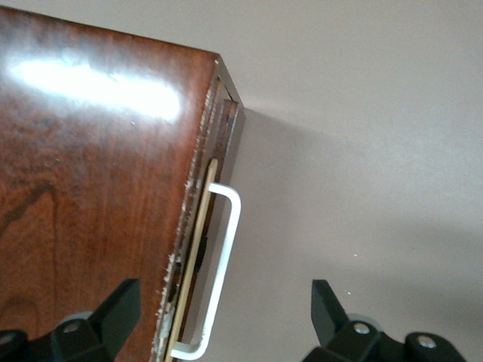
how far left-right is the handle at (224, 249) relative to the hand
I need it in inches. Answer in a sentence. Relative to the jaws, the side-to-side position of the handle at (224, 249) is 0.3 inches to the left.
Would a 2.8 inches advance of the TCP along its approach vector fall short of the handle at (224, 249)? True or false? True
